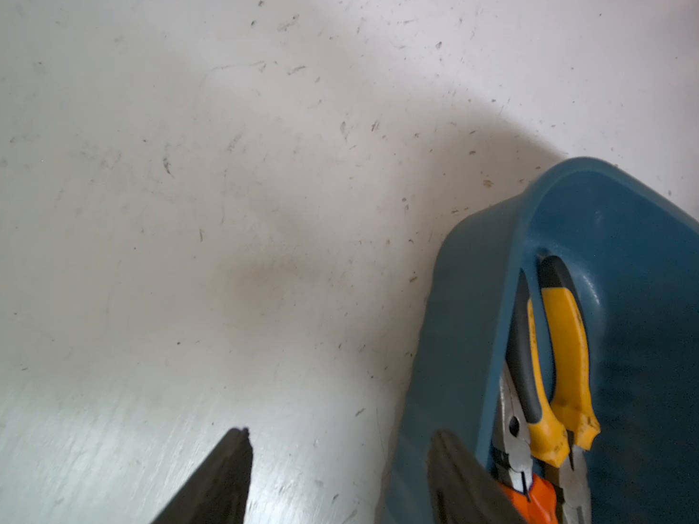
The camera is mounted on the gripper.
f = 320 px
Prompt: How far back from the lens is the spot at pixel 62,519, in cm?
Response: about 11.4 cm

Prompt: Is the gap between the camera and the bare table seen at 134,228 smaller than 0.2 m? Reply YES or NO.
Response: YES

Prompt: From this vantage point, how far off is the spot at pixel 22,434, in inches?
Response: about 4.4 in

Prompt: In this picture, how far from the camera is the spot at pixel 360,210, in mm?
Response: about 165 mm

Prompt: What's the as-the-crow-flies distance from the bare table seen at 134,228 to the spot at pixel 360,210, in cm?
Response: about 10.1 cm

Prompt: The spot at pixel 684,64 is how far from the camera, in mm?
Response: about 291 mm

